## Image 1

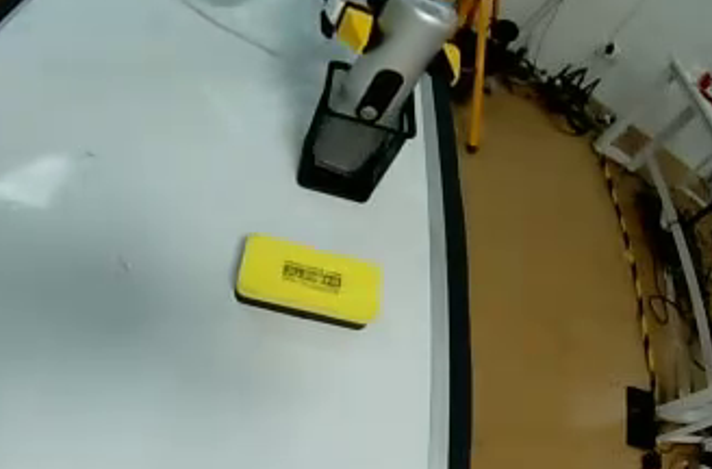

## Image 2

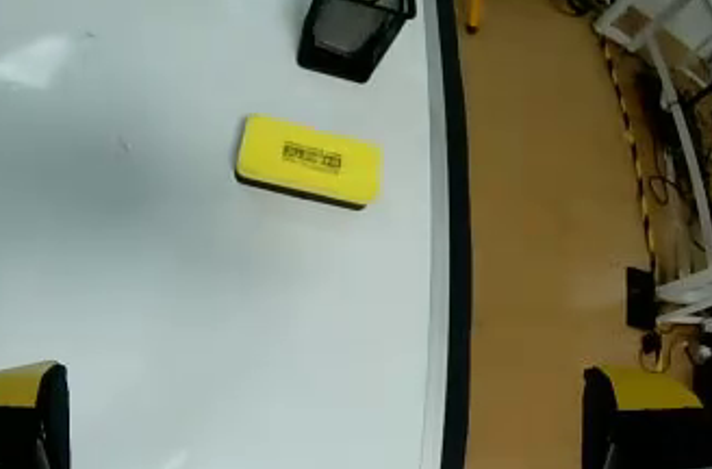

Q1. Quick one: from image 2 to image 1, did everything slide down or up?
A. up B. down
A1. B

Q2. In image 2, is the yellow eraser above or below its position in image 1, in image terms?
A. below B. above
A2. B

